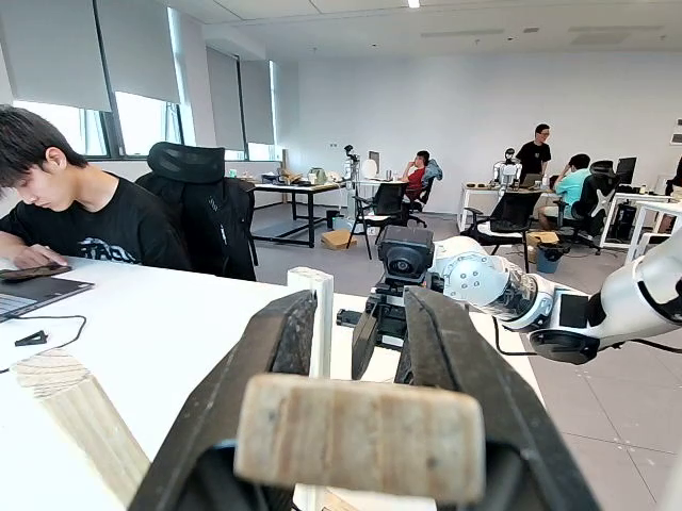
straight-line distance the spot at 50,418 to the spot at 440,306 (cm): 16.1
the spot at 50,418 distance from lens (cm): 13.0
the spot at 372,315 distance to camera (cm): 27.4
the spot at 440,352 depth (cm): 6.7
